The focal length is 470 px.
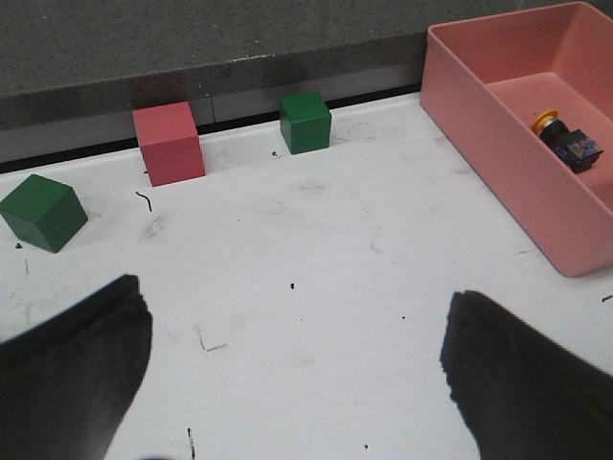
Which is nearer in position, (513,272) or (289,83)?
(513,272)

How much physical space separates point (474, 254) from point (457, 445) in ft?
0.60

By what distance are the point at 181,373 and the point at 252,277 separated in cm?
10.5

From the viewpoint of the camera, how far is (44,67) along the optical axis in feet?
1.62

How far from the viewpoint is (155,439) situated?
0.35 meters

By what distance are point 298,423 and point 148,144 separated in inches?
11.70

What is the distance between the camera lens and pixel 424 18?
1.924 feet

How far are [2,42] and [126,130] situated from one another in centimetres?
16.0

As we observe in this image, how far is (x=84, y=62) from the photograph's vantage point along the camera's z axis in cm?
50.4

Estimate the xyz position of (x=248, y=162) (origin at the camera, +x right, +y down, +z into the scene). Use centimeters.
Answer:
(-6.8, -5.4, 54.8)

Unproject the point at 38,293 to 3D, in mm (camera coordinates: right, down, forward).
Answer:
(-243, 77, 430)

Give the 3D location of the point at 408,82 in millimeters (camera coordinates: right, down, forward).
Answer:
(137, -170, 639)

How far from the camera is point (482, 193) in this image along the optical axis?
0.52 metres

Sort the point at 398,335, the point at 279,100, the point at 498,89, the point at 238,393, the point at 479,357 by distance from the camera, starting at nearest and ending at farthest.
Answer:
the point at 479,357, the point at 238,393, the point at 398,335, the point at 279,100, the point at 498,89

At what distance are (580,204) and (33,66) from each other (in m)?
0.55

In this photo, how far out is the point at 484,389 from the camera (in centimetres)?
9.2

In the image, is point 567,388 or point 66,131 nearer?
point 567,388

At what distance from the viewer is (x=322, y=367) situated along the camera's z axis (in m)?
0.39

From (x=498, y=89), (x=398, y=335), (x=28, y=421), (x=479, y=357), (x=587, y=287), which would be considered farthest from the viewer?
(x=498, y=89)

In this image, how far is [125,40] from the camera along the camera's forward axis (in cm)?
53.5

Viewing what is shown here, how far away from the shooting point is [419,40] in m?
0.57

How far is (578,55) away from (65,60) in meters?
0.64

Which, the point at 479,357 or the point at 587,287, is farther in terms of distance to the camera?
the point at 587,287
